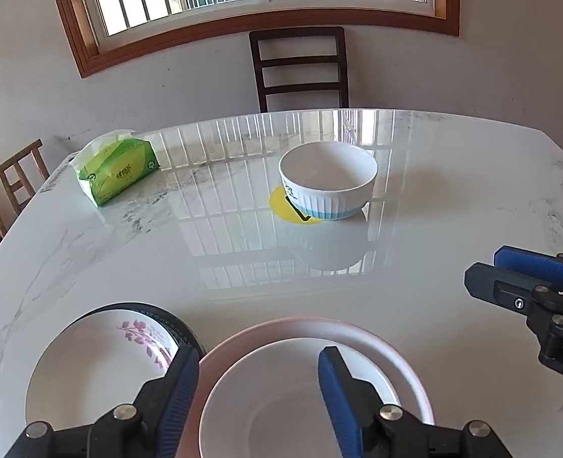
Judging by eye, the marble table near (440,234) is 0.33 m from the camera.
Of the surface at (405,39) and the floral plate near (86,385), the more distant from the viewpoint is the surface at (405,39).
Measured point to point, the dark chair near (298,87) and the marble table near (440,234) are 0.90 m apart.
The pink plate near (303,330) sits 0.18 m from the camera.
Between the pink plate near (303,330) and the light wooden chair near (10,183), the distance is 1.54 m.
